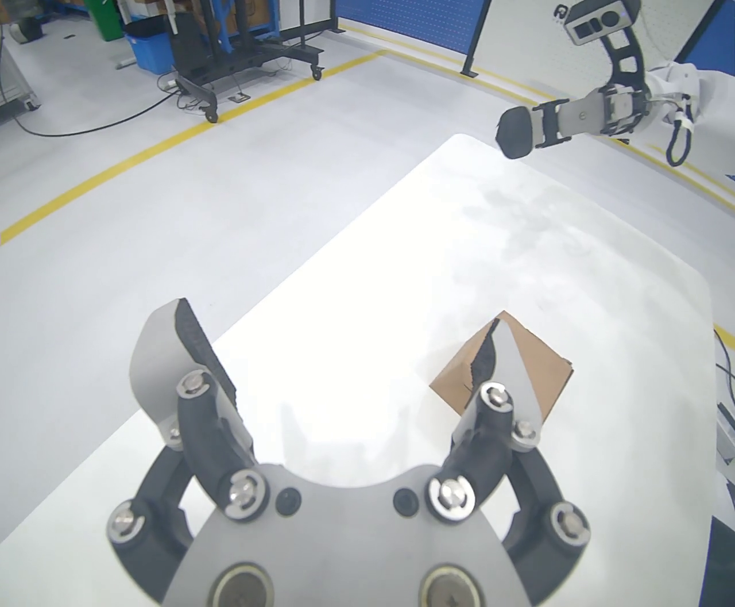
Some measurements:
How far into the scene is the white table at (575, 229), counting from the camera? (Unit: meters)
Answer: 0.482
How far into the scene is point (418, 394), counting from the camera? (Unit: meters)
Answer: 0.300
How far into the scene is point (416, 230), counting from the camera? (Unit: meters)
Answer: 0.429
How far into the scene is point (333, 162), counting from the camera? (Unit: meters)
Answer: 1.514
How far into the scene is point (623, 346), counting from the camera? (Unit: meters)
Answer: 0.368
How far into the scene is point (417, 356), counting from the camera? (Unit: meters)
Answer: 0.324
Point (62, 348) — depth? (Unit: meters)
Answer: 0.878
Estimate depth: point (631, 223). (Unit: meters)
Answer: 1.469
